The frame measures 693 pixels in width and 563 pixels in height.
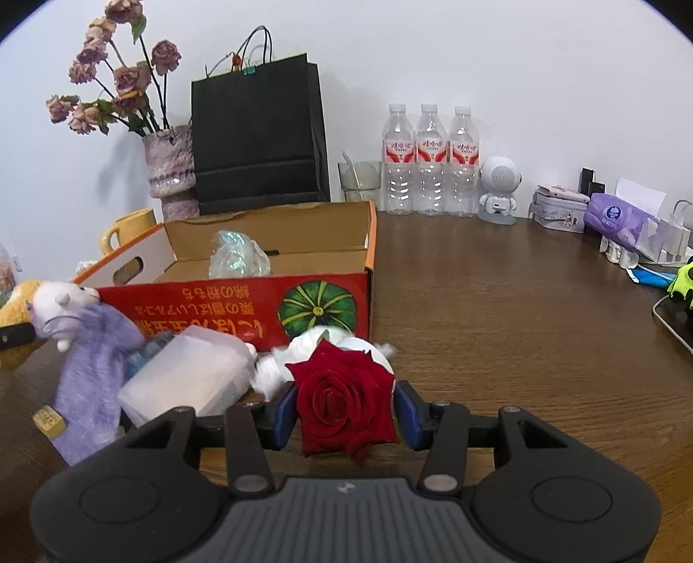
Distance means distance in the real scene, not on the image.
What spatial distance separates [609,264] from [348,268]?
1.398 feet

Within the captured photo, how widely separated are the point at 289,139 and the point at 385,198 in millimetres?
224

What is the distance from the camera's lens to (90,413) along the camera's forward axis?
0.175 metres

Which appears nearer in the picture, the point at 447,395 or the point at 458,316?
the point at 447,395

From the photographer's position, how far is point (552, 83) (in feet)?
1.448

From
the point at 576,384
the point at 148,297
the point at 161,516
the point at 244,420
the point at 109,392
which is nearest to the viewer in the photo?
the point at 161,516

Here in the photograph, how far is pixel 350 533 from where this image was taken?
0.142 ft

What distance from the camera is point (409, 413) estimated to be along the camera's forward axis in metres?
0.101

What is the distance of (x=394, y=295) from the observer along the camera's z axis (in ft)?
1.096

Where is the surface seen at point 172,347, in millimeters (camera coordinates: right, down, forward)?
(-125, 25, 205)

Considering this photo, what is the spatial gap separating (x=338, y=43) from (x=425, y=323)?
593mm

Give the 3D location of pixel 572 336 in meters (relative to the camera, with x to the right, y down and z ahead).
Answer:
(0.214, 0.023, 0.252)

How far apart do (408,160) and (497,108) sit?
233 millimetres

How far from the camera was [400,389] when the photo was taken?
12.0cm

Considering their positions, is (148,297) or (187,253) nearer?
(148,297)

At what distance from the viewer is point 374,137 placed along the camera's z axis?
1.927 feet

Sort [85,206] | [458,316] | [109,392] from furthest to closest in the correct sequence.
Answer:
[85,206]
[458,316]
[109,392]

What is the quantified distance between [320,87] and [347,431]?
650 millimetres

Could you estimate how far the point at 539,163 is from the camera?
0.547 meters

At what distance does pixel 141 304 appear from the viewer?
244 mm

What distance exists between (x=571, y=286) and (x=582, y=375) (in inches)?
6.90

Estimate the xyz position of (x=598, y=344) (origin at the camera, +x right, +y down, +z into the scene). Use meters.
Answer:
(0.239, 0.031, 0.237)

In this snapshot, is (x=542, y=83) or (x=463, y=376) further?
(x=542, y=83)
